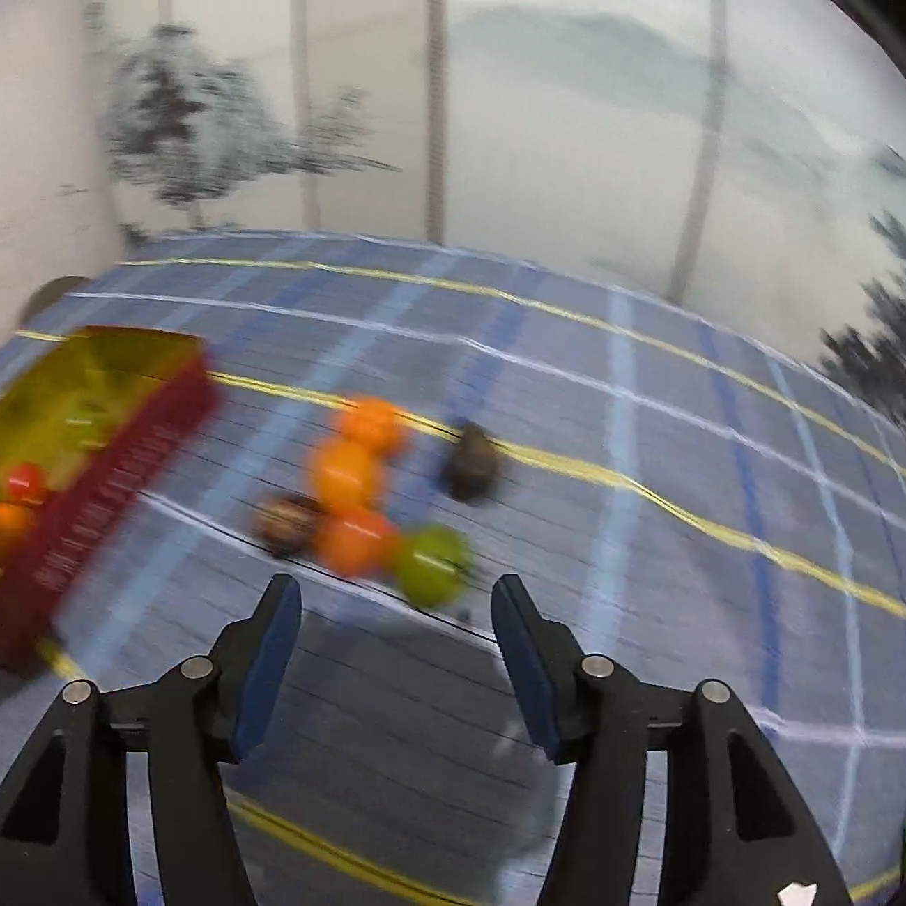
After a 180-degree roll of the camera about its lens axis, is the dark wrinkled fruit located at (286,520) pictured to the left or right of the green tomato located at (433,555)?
right
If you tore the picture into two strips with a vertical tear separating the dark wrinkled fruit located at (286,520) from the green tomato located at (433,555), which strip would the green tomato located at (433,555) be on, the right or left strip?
right
